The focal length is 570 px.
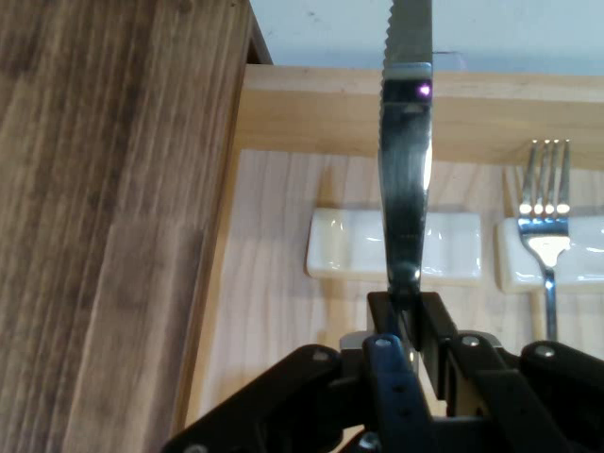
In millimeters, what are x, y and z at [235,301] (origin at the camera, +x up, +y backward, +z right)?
(-50, -374, -44)

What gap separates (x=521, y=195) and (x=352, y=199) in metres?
0.104

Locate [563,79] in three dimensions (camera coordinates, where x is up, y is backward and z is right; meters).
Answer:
(0.074, -0.291, 0.132)

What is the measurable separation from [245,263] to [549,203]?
0.627 feet

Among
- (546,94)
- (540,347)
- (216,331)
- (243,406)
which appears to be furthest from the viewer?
(216,331)

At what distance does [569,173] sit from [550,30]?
12.3cm

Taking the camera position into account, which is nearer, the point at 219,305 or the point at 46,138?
the point at 46,138

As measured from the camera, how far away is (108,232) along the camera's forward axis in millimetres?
281

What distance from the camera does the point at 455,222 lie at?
13.71 inches

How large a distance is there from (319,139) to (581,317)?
0.192 m

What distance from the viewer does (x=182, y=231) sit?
0.905 ft

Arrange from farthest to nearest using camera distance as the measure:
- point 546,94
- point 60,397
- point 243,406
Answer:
point 546,94, point 60,397, point 243,406

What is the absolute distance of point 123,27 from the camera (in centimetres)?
31.4

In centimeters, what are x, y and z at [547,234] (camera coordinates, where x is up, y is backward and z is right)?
(-0.5, -33.3, 14.2)

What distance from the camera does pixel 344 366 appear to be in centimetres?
13.8

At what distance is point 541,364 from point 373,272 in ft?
0.706

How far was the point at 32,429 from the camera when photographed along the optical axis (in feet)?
0.860

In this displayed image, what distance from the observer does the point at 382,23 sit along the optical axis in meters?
0.437

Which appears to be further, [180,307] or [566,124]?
[566,124]

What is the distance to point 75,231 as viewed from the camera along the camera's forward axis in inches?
11.19

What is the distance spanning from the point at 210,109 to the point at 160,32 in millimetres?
55

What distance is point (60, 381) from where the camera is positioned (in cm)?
26.5

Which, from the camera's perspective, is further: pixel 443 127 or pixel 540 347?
pixel 443 127
